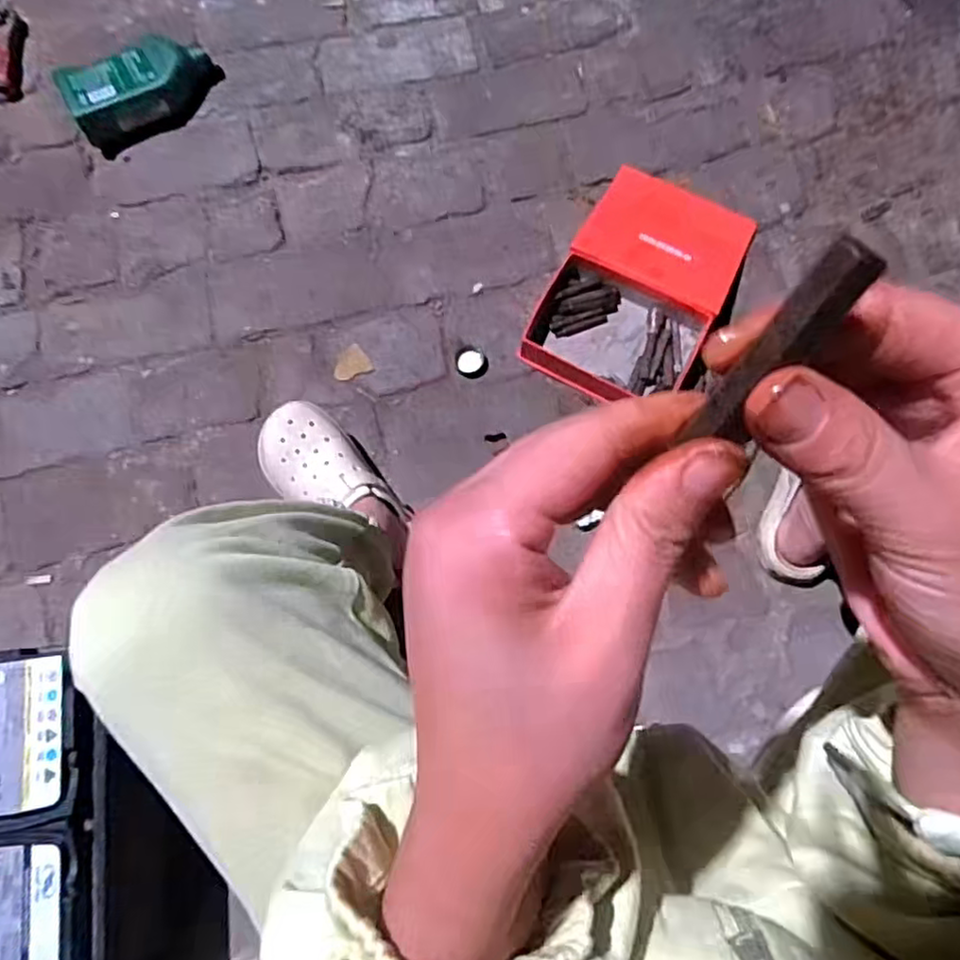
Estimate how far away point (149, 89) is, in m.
0.965
